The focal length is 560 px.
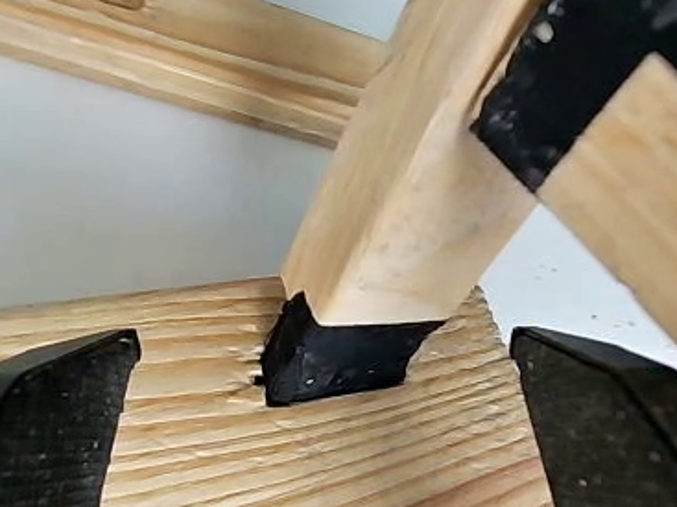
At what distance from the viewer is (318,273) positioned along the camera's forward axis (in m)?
0.113

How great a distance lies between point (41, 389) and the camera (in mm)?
67

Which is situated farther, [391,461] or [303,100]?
[303,100]

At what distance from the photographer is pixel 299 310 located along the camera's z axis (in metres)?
0.118

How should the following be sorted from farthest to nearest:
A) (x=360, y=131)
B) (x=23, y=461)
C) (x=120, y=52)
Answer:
(x=120, y=52)
(x=360, y=131)
(x=23, y=461)

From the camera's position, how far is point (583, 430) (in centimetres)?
7.6

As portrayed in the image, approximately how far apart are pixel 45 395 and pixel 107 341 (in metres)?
0.019

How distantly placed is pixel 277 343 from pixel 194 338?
0.020 meters

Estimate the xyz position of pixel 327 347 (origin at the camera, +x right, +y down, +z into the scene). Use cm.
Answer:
(-0.2, 2.0, 11.8)

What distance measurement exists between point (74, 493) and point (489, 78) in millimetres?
82

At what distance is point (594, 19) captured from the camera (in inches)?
2.72

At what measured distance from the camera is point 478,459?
5.55 inches

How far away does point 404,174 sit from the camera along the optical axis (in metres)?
0.092

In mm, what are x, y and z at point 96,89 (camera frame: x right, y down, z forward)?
(-77, -52, 180)

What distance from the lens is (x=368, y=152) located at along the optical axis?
0.101 metres

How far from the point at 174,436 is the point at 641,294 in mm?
92

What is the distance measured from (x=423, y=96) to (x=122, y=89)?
12.9 centimetres

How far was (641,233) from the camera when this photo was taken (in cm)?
6.5

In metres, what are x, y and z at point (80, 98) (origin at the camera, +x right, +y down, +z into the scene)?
(-0.081, -0.048, 0.176)

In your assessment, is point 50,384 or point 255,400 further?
point 255,400

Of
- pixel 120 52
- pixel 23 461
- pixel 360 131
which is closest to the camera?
pixel 23 461

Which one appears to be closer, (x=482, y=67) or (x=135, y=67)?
(x=482, y=67)

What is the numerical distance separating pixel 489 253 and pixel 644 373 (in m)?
0.047
